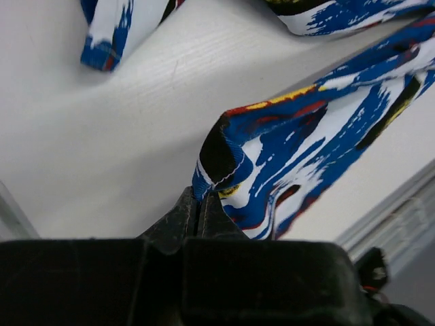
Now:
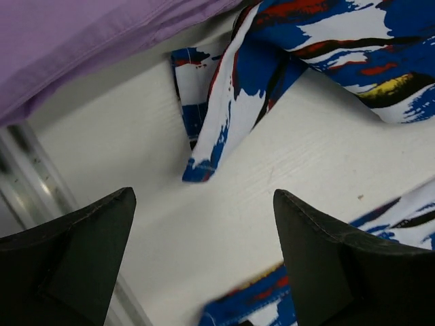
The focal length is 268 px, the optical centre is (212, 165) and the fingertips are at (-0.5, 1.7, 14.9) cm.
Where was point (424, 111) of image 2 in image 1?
[326, 25]
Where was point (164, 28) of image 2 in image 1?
out of view
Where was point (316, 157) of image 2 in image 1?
[223, 58]
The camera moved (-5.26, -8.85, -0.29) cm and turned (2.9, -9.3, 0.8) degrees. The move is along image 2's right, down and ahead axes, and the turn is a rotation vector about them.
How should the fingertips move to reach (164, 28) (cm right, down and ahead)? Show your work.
Same point in image 1: out of view, so can't triangulate
Depth by eye ≈ 17.9 cm
Right of the camera = (x - centre x) · depth / focal length = (164 - 212) · 17.9 / 268 = -3.2 cm
Down from the camera = (y - centre y) · depth / focal length = (28 - 165) · 17.9 / 268 = -9.2 cm
From the fingertips = (right, down, depth) - fingertips = (-3.2, -9.2, 17.9) - (-0.5, 1.7, 14.9) = (-2.7, -10.9, 3.0) cm
Would closing now pinch that exact spot? no
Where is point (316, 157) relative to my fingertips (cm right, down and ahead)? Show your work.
Same point in image 1: (223, 58)
Lens distortion: small
With the camera's turn undone = (223, 58) rotated by (-2.9, 9.3, -0.8) degrees = (265, 71)
Disparity in y = 71 - 157 = -86 px
Pixels from centre = 71 - 165 = -94 px
Depth = (focal length · move down - pixels from centre · move ahead) / disparity = (268 · (-8.85) - (-94) · (-0.29)) / (-86) = (-2371.8 - 27.26) / (-86) = -2399.06 / (-86) = 27.9 cm
Right of the camera = (x - centre x) · depth / focal length = (316 - 212) · 27.9 / 268 = 10.8 cm
Down from the camera = (y - centre y) · depth / focal length = (157 - 165) · 27.9 / 268 = -0.8 cm
From the fingertips = (right, down, depth) - fingertips = (10.8, -0.8, 27.9) - (-0.5, 1.7, 14.9) = (11.3, -2.5, 13.0) cm
Would closing now pinch that exact spot? no
